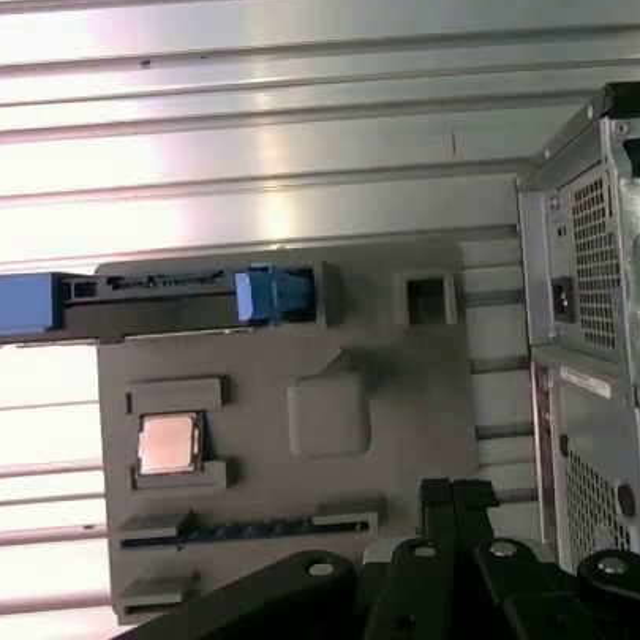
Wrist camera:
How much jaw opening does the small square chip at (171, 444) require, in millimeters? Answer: about 35 mm
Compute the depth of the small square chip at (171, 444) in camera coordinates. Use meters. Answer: about 0.35 m
